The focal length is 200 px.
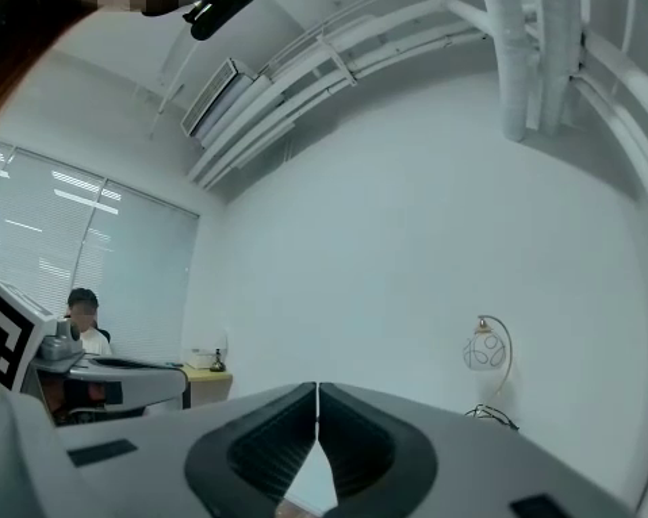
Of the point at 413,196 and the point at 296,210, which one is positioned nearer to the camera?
the point at 413,196

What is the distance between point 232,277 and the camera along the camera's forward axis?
178.7 cm

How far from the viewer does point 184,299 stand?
5.788 ft

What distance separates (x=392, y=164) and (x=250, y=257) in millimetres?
1284

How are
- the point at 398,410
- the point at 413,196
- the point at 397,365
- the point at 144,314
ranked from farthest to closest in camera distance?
the point at 144,314 → the point at 413,196 → the point at 397,365 → the point at 398,410

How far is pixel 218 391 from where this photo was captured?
146.7cm

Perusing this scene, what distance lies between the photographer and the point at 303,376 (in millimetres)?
1053

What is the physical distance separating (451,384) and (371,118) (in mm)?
1674

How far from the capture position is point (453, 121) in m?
0.953

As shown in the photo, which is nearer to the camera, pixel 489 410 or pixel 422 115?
pixel 489 410

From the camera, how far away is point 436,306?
0.784 metres

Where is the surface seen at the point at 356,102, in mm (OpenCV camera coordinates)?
(271, -1314, 1492)

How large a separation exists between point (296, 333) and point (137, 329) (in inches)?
58.91

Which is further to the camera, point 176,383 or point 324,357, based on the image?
point 324,357

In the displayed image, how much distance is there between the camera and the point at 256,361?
1.313 metres

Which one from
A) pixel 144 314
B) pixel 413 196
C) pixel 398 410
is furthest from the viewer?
pixel 144 314

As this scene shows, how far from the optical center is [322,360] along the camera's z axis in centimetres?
101.7

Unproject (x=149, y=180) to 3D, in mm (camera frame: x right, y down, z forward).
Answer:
(-1788, -851, 1677)

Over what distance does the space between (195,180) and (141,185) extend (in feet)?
2.029

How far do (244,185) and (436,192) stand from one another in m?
2.003

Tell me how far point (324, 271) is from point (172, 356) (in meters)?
1.679

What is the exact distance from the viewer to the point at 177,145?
1.968 metres

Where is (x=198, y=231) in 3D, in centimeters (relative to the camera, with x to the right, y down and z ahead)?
(-136.8, -31.6, 202.4)
